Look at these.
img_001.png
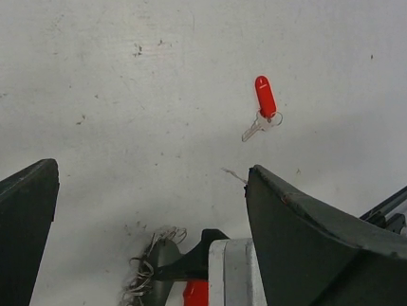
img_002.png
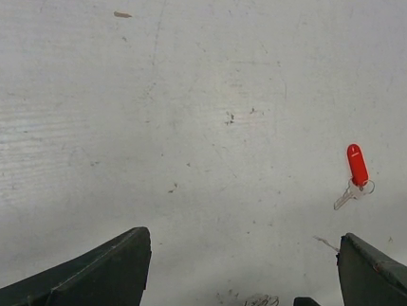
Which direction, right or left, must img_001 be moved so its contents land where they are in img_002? Right
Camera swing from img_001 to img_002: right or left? Left
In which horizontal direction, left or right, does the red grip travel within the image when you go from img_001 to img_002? Right
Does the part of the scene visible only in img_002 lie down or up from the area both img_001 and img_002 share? Up
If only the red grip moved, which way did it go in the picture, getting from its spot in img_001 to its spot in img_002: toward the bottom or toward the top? Toward the bottom
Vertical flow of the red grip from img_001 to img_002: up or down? Down
